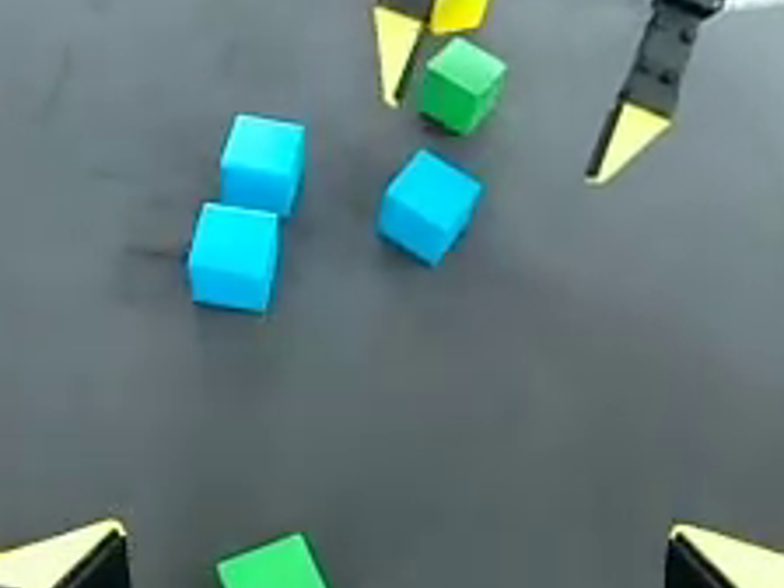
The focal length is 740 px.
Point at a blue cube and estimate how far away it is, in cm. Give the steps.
Location: (435, 197)
Endpoints: (400, 247), (454, 166)
Size in the image = sqrt((454 - 400)^2 + (247 - 166)^2) = 97 px
True size ≈ 4.2 cm
Distance = focal length * true size / size in the image = 740 * 4.2 / 97 = 32.0 cm
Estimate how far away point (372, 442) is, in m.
0.278
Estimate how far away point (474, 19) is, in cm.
39.8
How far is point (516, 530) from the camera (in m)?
0.268
